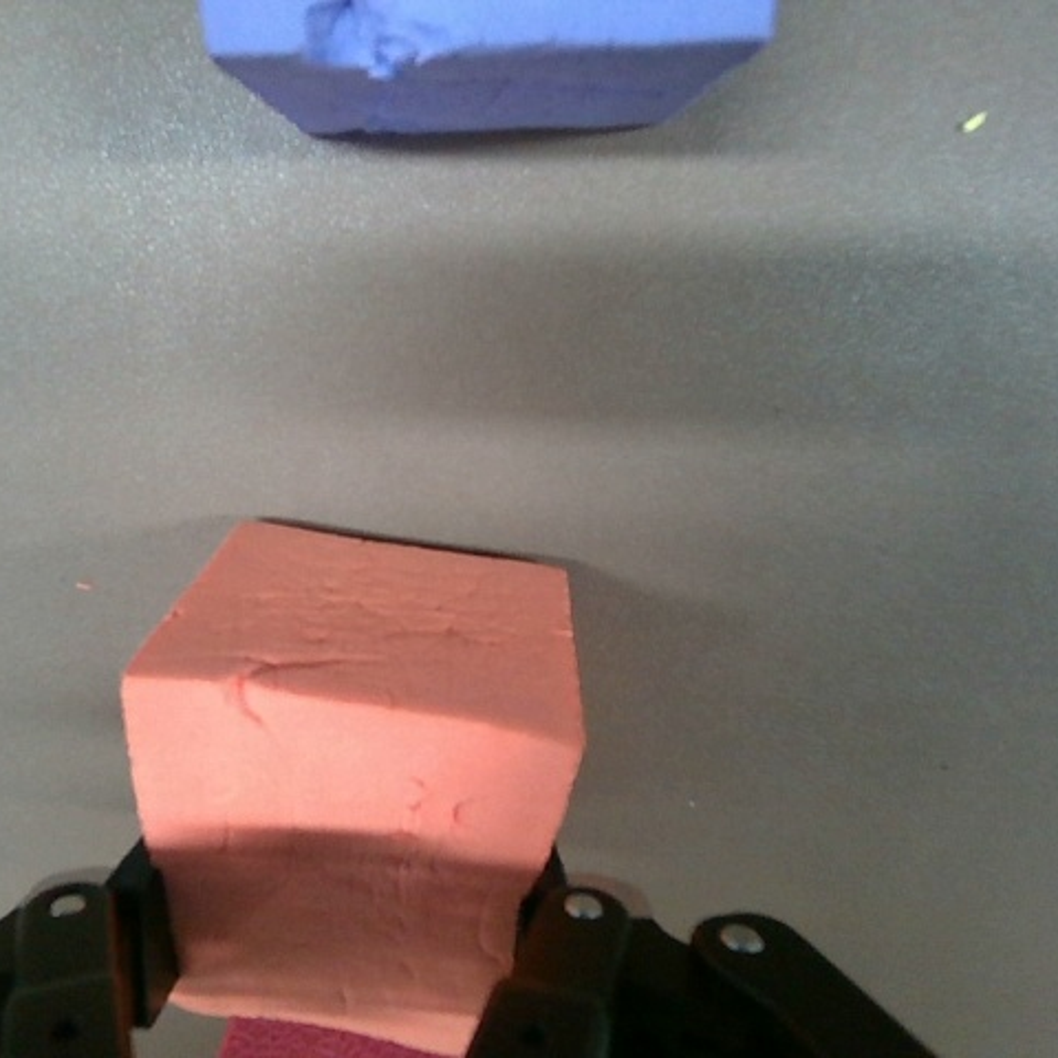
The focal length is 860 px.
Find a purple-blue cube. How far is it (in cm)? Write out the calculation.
Location: (338, 65)
Edges: (223, 67), (730, 67)
Apparent size = 730 - 223 = 507 px
Actual size ≈ 6.1 cm
Depth = focal length × actual size / apparent size = 860 × 6.1 / 507 = 10.3 cm
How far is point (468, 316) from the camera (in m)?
0.153
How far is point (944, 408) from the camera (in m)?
0.152
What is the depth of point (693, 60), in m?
0.099
